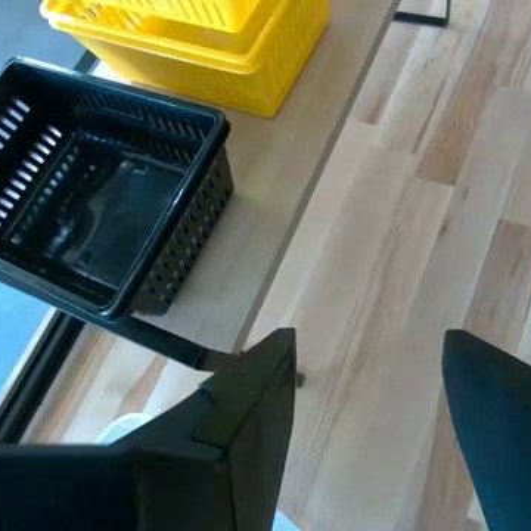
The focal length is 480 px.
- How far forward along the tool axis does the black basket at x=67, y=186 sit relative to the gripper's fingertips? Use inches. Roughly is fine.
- 9 in.
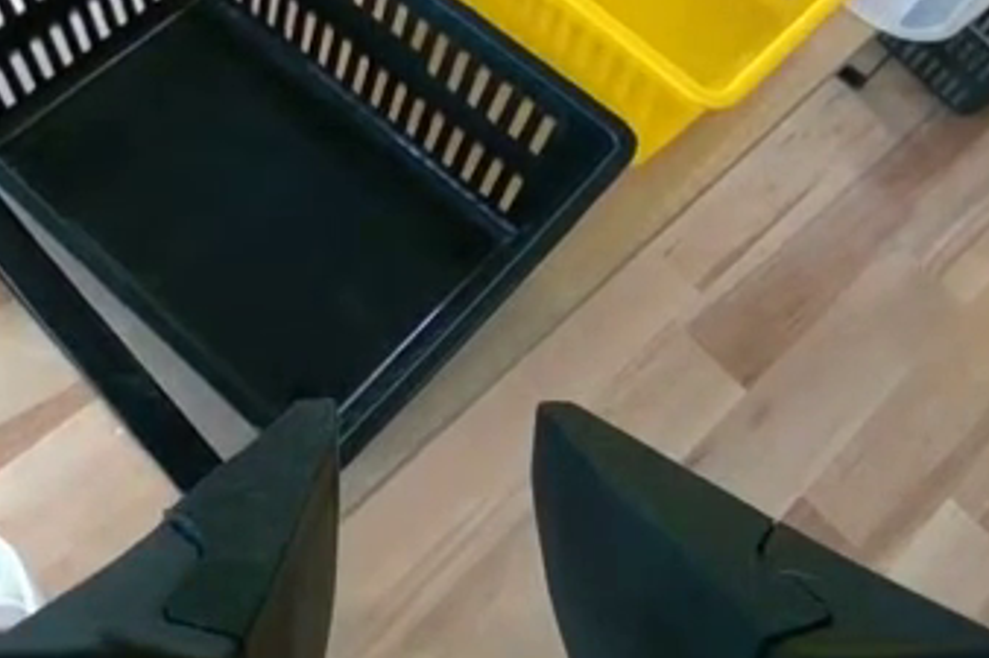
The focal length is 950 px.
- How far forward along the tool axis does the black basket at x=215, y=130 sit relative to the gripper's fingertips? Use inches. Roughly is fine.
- 7 in.
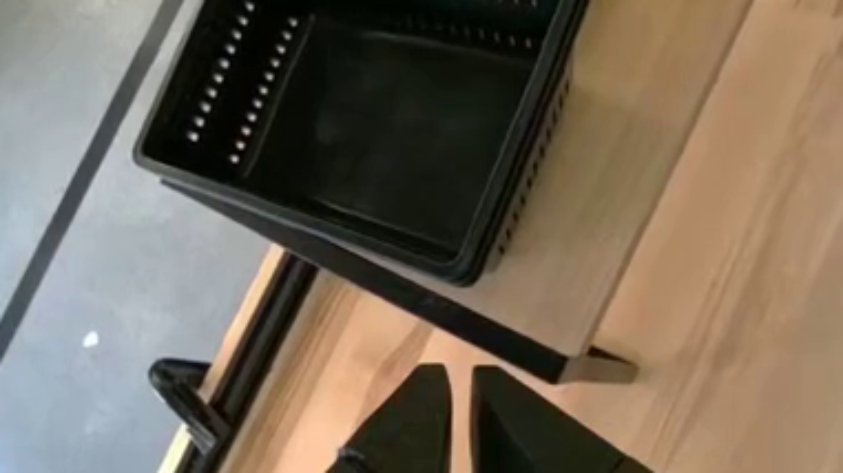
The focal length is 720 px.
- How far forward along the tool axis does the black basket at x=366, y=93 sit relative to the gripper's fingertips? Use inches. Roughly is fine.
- 10 in.
